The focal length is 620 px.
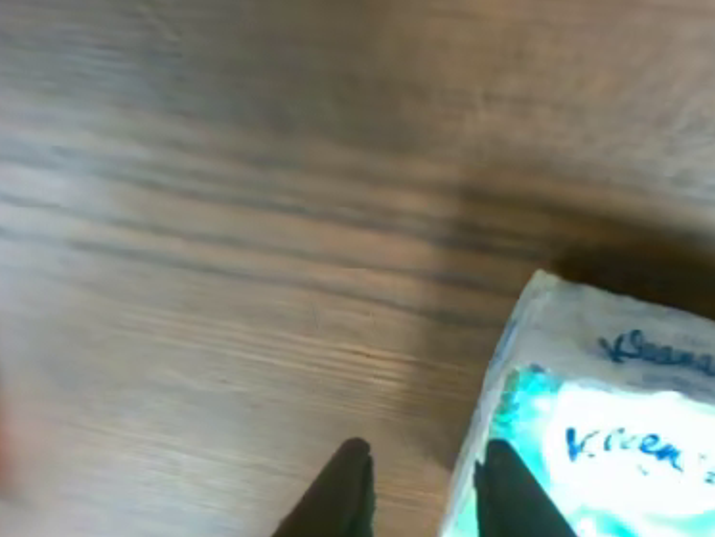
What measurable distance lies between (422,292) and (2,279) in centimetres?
11.1

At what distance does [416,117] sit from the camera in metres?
0.109

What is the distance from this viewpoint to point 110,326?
0.167 m

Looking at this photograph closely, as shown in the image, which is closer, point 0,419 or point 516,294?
point 516,294

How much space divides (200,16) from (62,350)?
0.108 m

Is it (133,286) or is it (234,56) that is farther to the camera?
(133,286)

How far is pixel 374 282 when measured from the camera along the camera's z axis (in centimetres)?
13.3

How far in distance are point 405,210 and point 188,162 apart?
4.6cm

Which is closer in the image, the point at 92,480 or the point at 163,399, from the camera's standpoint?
the point at 163,399

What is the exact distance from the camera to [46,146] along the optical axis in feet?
0.457

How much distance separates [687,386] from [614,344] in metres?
0.013

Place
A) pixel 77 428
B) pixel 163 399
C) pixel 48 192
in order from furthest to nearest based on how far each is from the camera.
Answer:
pixel 77 428 > pixel 163 399 > pixel 48 192

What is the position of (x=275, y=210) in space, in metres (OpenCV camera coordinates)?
(-0.017, -0.012, 0.130)

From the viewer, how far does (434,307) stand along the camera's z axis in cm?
13.2

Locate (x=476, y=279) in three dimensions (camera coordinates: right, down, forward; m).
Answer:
(0.024, 0.002, 0.124)

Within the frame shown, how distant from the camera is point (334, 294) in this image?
138mm

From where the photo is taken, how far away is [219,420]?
6.95 inches

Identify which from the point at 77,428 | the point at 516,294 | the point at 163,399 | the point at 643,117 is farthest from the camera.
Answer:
the point at 77,428

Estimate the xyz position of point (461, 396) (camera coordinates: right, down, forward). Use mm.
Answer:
(24, 29, 144)

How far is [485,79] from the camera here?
0.101 meters

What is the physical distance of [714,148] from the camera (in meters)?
0.096

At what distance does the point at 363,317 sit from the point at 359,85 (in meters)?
0.053

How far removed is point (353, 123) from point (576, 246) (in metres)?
0.047
